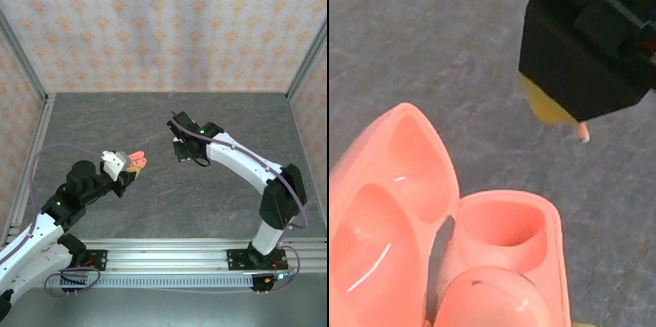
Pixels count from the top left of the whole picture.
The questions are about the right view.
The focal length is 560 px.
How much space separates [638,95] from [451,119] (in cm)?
30.0

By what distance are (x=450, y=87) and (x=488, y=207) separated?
1.457ft

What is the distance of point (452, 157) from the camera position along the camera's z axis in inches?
18.35

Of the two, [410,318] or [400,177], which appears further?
[400,177]

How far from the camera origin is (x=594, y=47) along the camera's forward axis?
0.218m

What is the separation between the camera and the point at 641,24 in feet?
0.604

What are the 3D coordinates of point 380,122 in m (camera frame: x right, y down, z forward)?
(-0.018, -0.007, 0.092)

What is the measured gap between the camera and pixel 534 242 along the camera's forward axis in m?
0.097

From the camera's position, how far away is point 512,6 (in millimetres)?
659

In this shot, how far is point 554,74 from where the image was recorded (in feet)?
0.767

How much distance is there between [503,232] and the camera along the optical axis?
4.12 inches

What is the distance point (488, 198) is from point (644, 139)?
405 mm

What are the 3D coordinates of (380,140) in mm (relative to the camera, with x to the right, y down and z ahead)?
(-17, -3, 86)

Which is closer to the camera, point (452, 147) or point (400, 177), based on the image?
point (400, 177)

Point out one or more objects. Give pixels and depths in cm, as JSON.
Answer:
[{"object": "coral charging case", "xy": [510, 227], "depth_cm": 10.5}]

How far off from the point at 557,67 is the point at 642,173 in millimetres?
251

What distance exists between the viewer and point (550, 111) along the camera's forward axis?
250mm
